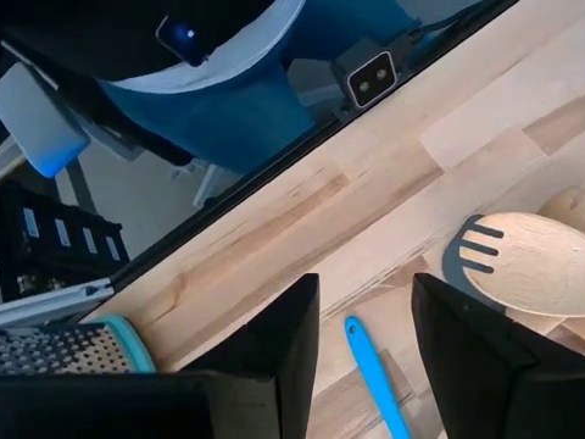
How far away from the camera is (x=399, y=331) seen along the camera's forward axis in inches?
11.62

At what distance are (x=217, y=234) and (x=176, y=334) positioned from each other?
0.097 m

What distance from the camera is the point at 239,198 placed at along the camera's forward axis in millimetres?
388

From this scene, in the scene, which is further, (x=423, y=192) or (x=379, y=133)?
(x=379, y=133)

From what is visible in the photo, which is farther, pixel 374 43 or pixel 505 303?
pixel 374 43

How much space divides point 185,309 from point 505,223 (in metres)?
0.279

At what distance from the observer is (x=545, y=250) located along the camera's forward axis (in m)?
0.238

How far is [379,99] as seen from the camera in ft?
1.165

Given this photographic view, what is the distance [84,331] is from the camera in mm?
340

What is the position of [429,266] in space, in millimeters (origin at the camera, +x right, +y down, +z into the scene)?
(108, 37, 301)

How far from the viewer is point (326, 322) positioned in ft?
1.045

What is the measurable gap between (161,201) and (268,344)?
1.500 meters

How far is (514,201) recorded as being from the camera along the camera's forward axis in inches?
11.45

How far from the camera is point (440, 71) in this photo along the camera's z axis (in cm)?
34.8

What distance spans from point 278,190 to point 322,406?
18.9cm

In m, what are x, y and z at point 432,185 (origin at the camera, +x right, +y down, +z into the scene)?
(0.117, -0.028, 0.320)

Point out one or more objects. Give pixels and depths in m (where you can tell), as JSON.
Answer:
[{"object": "grey spatula", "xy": [452, 264]}, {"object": "blue spatula handle", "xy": [377, 373], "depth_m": 0.285}, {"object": "wooden spoon", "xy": [583, 279], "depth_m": 0.227}]

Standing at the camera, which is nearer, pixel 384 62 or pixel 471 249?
pixel 471 249
